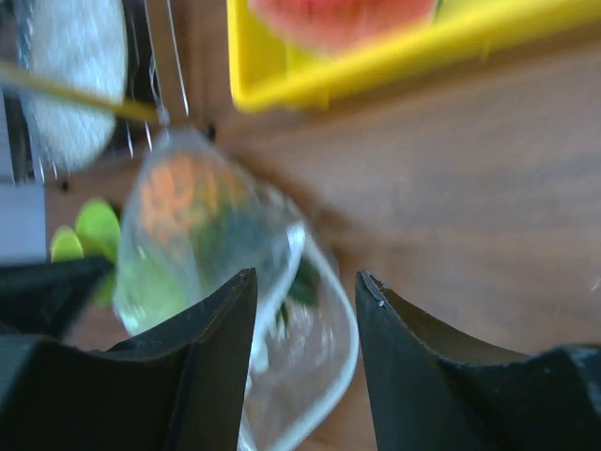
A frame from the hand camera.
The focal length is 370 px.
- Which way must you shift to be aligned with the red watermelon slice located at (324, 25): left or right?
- Right.
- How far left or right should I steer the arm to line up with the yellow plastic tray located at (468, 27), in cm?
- 8.8 cm to the right.
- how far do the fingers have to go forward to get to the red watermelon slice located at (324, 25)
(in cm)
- 20.4 cm.
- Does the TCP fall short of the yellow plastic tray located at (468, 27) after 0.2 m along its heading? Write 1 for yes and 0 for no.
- 0
